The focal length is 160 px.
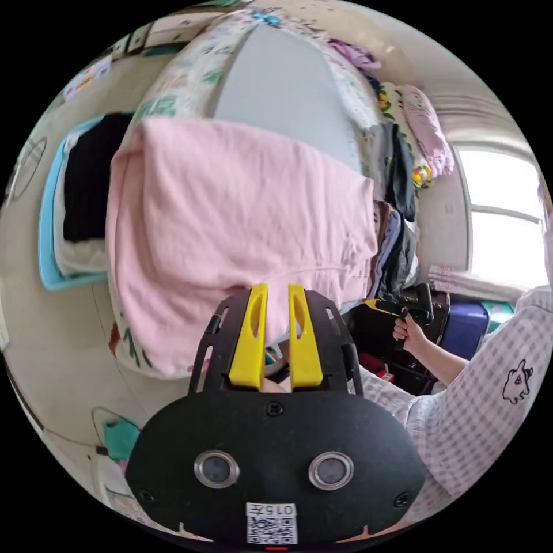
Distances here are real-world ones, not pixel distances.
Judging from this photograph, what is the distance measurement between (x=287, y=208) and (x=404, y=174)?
1.869 feet

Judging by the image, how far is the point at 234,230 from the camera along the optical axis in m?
0.220

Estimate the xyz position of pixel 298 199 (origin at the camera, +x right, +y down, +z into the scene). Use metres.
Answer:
(0.038, -0.154, 0.274)

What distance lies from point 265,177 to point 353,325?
139.1cm

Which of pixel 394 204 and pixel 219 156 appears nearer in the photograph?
pixel 219 156

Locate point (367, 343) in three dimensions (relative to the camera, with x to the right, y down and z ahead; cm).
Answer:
(72.8, 48.9, 114.9)

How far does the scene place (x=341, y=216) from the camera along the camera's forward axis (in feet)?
1.131

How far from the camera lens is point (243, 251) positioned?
233 millimetres

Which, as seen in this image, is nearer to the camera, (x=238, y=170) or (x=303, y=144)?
(x=238, y=170)

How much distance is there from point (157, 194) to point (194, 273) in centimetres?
12.3

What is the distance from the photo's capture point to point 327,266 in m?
0.337

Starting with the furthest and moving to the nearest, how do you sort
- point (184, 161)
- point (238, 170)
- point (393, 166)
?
point (393, 166) > point (238, 170) > point (184, 161)

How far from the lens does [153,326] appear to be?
0.182 m

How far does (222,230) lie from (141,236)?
112 mm

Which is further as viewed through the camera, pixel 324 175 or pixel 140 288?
pixel 324 175

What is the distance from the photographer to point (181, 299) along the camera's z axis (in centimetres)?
19.8

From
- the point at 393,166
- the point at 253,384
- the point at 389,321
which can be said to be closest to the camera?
the point at 253,384

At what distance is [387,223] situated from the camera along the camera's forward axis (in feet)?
1.516

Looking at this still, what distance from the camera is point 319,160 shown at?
0.945ft

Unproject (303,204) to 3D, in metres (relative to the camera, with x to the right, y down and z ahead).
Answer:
(0.048, -0.146, 0.282)

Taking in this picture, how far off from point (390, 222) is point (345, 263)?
11.35 inches

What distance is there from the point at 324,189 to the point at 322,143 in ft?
0.507

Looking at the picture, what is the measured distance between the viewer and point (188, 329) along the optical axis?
21.1 centimetres
